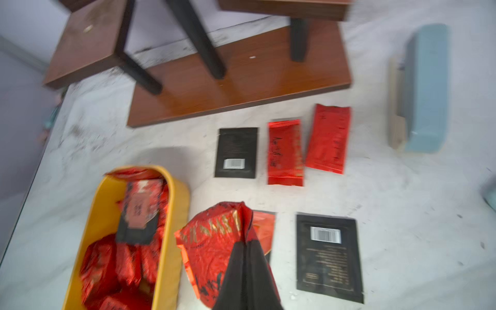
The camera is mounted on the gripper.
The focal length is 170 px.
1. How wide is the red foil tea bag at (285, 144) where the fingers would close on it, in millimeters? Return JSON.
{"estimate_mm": 50}
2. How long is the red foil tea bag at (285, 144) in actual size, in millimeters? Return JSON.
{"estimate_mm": 102}
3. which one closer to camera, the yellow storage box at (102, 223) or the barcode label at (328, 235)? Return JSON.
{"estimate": "barcode label"}
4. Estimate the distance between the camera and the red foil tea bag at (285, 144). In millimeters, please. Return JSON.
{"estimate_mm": 276}
